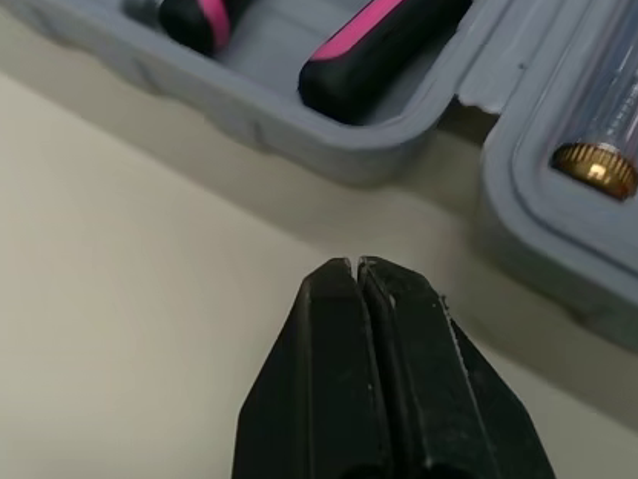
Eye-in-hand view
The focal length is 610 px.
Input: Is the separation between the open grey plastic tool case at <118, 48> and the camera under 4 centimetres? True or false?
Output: False.
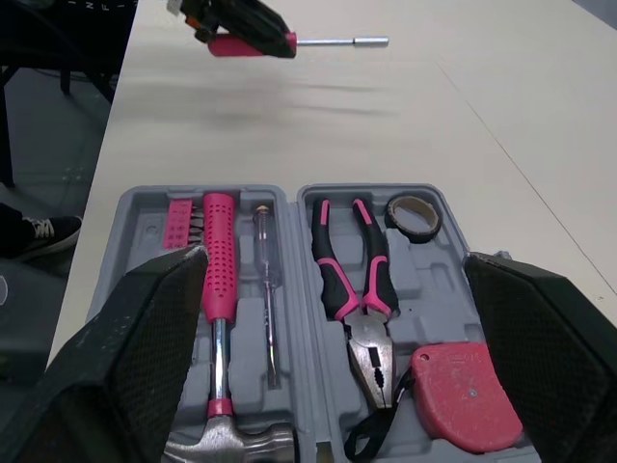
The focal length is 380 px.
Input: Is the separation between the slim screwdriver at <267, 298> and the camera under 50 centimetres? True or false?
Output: True.
